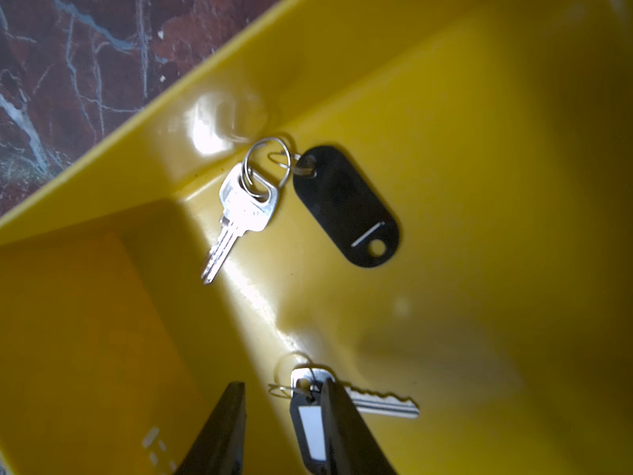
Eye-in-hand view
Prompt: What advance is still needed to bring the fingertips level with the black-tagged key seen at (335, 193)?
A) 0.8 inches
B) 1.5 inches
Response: B)

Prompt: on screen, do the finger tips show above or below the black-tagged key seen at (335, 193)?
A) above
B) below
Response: B)

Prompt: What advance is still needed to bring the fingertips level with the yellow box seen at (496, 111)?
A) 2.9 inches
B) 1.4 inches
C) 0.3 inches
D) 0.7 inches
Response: B)

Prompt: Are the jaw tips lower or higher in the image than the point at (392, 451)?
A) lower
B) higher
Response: B)

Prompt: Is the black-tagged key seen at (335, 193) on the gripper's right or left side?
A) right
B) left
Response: A)

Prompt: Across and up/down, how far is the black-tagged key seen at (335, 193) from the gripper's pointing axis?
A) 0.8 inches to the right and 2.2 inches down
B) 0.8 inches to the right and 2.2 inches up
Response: B)

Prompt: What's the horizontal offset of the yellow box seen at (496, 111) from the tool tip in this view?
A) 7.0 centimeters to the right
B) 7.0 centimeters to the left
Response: A)

